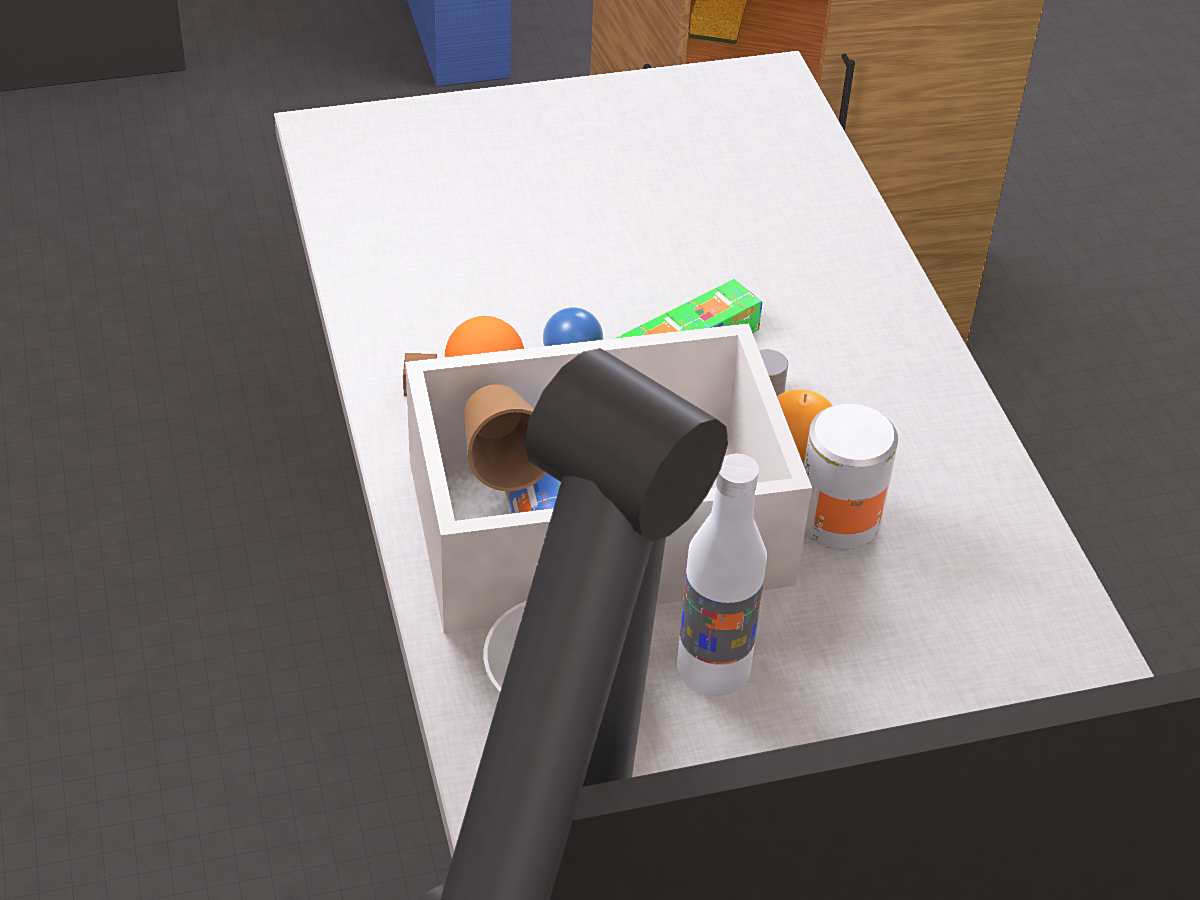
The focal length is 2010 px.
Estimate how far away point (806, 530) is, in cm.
172.6
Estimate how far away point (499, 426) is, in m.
1.708
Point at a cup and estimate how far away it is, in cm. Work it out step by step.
Position in the image: (499, 438)
Opposite edges: (491, 385), (511, 490)
Apparent span = √((511 - 491)² + (490 - 385)²) = 107 px
Actual span ≈ 9.0 cm
Depth = focal length · actual span / apparent span = 2010 · 9.0 / 107 = 169.1 cm
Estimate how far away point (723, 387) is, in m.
1.776
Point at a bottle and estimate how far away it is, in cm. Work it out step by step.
Position in the image: (723, 586)
Opposite edges: (686, 569), (763, 579)
Apparent span = √((763 - 686)² + (579 - 569)²) = 78 px
Actual span ≈ 5.9 cm
Depth = focal length · actual span / apparent span = 2010 · 5.9 / 78 = 152.0 cm
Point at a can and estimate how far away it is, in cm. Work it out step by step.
Position in the image: (848, 474)
Opposite edges: (831, 547), (859, 405)
Apparent span = √((859 - 831)² + (547 - 405)²) = 145 px
Actual span ≈ 12.6 cm
Depth = focal length · actual span / apparent span = 2010 · 12.6 / 145 = 174.7 cm
